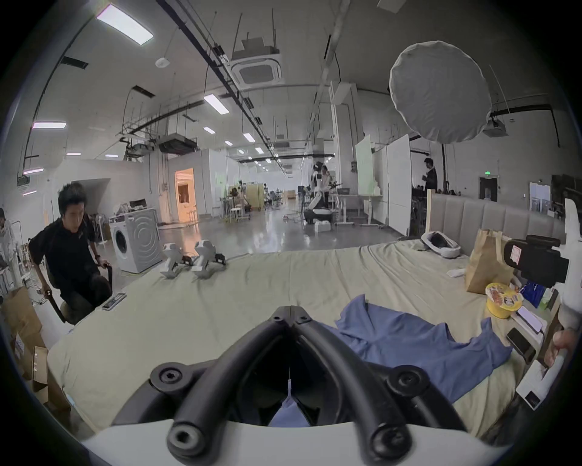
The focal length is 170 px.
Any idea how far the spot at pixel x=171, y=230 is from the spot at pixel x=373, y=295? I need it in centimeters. 633 cm.
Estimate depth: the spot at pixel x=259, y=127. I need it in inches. 263 in.
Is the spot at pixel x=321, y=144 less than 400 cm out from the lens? Nope.
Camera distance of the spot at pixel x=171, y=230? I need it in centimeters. 506 cm.
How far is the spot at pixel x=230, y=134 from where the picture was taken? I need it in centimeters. 651 cm.
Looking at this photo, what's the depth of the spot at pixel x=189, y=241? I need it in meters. 3.62 m.
